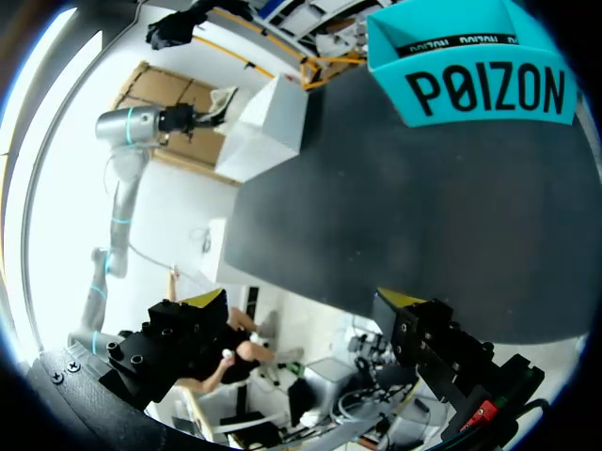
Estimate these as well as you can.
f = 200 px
Is point (284,220) nearer to the point the photo was taken from than point (309,254)?
No

Point (284,220) is how far from point (316,161), in centimetres? Just the number.
18.2

Which object has the greater depth, point (323,324) or point (324,187)?
point (323,324)

distance from camera to point (206,254), in centimetres? Just the number.
147.8

Please tell me whether point (452,300) or point (316,161) is farther from the camera.
point (316,161)

distance point (206,254) and point (452,300)
(in centimetres) Just the number.
161.3

